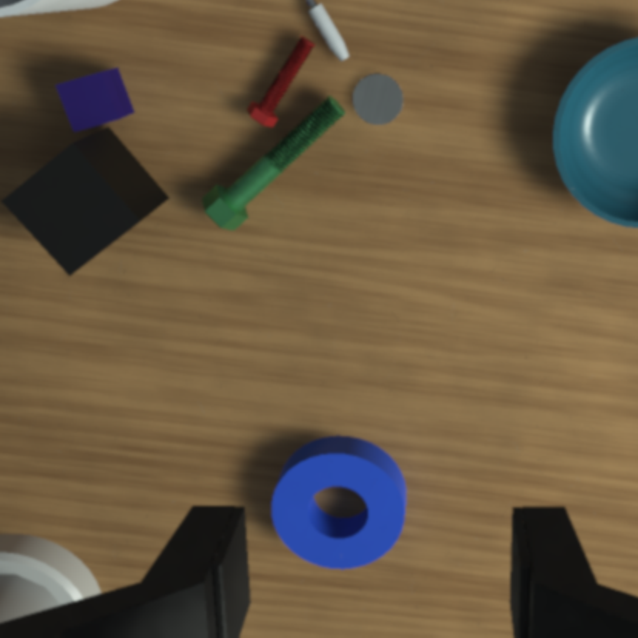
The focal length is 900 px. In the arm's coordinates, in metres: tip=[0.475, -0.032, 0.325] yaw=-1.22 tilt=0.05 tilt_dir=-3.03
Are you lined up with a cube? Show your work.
Cube: at (85, 199)
Going straight down, the gripper lands at: (425, 180)
Offset right in the image ≈ -0.149 m
Offset up in the image ≈ 0.001 m
Image right, in the arm's axes = (cos(yaw), sin(yaw)) = (cos(-1.22), sin(-1.22)) = (0.344, -0.939)
Image up, in the arm's axes = (-sin(yaw), cos(yaw)) = (0.939, 0.344)
Move = offset right × image right + offset up × image up = -0.149 × (0.344, -0.939) + 0.001 × (0.939, 0.344) = (-0.050, 0.140) m
Goal = tip + move = (0.475, -0.032) + (-0.050, 0.140) = (0.425, 0.108) m
Distance to move = √((-0.050)² + 0.140²) = 0.149 m
Lined up (within 0.02 m)? 0.149 ≥ 0.02, so no
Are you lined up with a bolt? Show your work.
Bolt: at (268, 167)
Going straight down, the gripper lands at: (425, 180)
Offset right in the image ≈ -0.072 m
Offset up in the image ≈ 0.009 m
Image right, in the arm's axes = (cos(yaw), sin(yaw)) = (cos(-1.22), sin(-1.22)) = (0.344, -0.939)
Image up, in the arm's axes = (-sin(yaw), cos(yaw)) = (0.939, 0.344)
Move = offset right × image right + offset up × image up = -0.072 × (0.344, -0.939) + 0.009 × (0.939, 0.344) = (-0.016, 0.071) m
Goal = tip + move = (0.475, -0.032) + (-0.016, 0.071) = (0.459, 0.039) m
Distance to move = √((-0.016)² + 0.071²) = 0.073 m
Lined up (within 0.02 m)? 0.073 ≥ 0.02, so no
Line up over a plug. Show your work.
Plug: at (321, 19)
Going straight down, the gripper lands at: (425, 180)
Offset right in the image ≈ -0.047 m
Offset up in the image ≈ 0.076 m
Image right, in the arm's axes = (cos(yaw), sin(yaw)) = (cos(-1.22), sin(-1.22)) = (0.344, -0.939)
Image up, in the arm's axes = (-sin(yaw), cos(yaw)) = (0.939, 0.344)
Move = offset right × image right + offset up × image up = -0.047 × (0.344, -0.939) + 0.076 × (0.939, 0.344) = (0.055, 0.070) m
Goal = tip + move = (0.475, -0.032) + (0.055, 0.070) = (0.530, 0.038) m
Distance to move = √(0.055² + 0.070²) = 0.089 m
Lined up to begin with (within 0.02 m)? 0.089 ≥ 0.02, so no
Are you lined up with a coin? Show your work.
Coin: at (378, 99)
Going straight down, the gripper lands at: (425, 180)
Offset right in the image ≈ -0.022 m
Offset up in the image ≈ 0.039 m
Image right, in the arm's axes = (cos(yaw), sin(yaw)) = (cos(-1.22), sin(-1.22)) = (0.344, -0.939)
Image up, in the arm's axes = (-sin(yaw), cos(yaw)) = (0.939, 0.344)
Move = offset right × image right + offset up × image up = -0.022 × (0.344, -0.939) + 0.039 × (0.939, 0.344) = (0.029, 0.034) m
Goal = tip + move = (0.475, -0.032) + (0.029, 0.034) = (0.504, 0.002) m
Distance to move = √(0.029² + 0.034²) = 0.045 m
Lined up (within 0.02 m)? 0.045 ≥ 0.02, so no
